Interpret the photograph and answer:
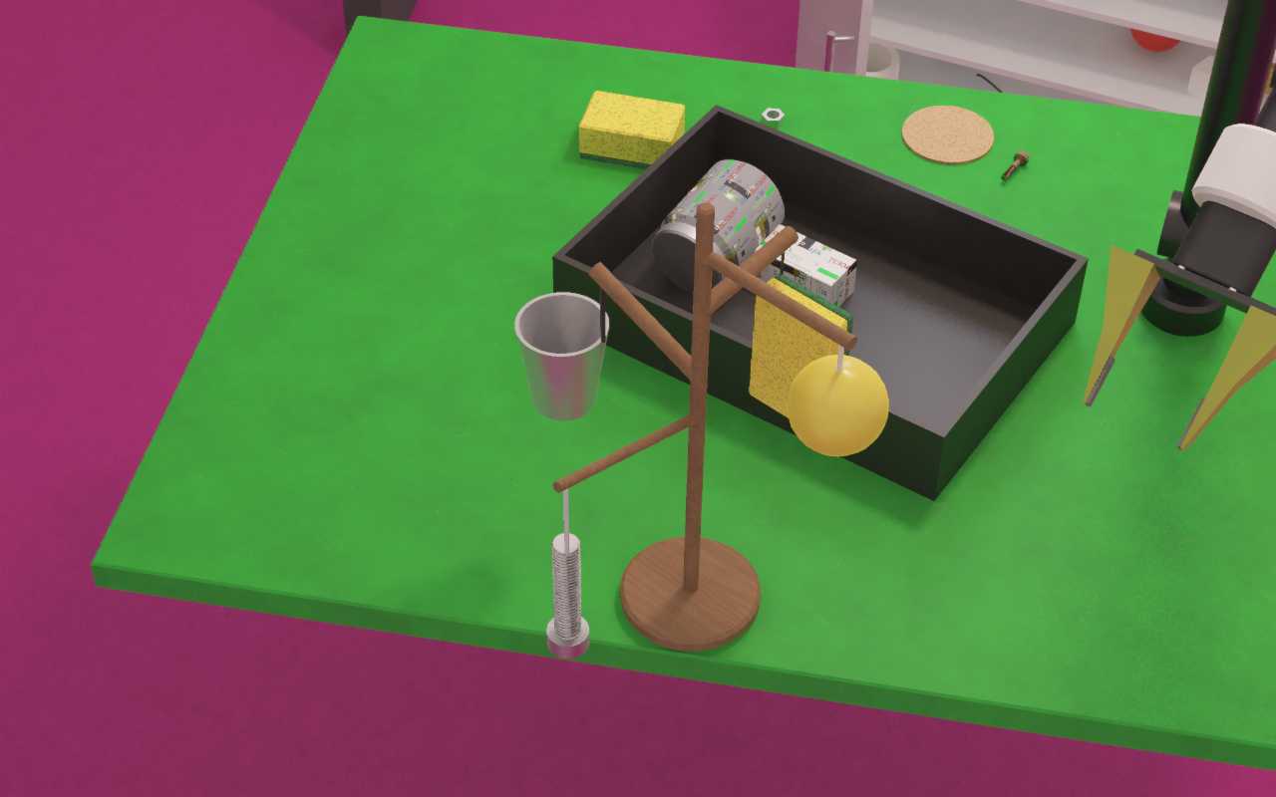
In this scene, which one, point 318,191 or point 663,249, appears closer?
point 663,249

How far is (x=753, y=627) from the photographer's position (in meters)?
1.662

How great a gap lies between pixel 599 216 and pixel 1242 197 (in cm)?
70.6

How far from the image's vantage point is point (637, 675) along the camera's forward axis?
8.346 ft

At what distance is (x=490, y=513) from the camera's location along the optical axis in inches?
68.60

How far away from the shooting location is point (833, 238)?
1.982 metres

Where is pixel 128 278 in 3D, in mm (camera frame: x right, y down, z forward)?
(-715, -168, 3031)

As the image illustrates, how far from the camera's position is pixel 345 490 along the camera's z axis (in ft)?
5.770

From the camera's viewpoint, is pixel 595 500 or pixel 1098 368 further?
pixel 595 500

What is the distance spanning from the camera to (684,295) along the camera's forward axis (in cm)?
192.5

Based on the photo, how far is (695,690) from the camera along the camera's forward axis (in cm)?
252.9

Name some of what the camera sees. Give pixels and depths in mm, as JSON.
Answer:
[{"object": "jar", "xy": [736, 220], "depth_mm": 1885}, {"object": "ball", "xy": [837, 405], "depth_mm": 1386}]

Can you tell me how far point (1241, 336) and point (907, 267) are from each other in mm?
658

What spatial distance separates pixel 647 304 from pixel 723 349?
7.7 cm

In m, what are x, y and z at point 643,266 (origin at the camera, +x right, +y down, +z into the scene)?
(0.005, -0.119, 1.952)

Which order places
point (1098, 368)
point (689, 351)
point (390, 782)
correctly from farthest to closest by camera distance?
point (390, 782), point (689, 351), point (1098, 368)

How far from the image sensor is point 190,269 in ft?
9.991

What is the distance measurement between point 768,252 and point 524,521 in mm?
365
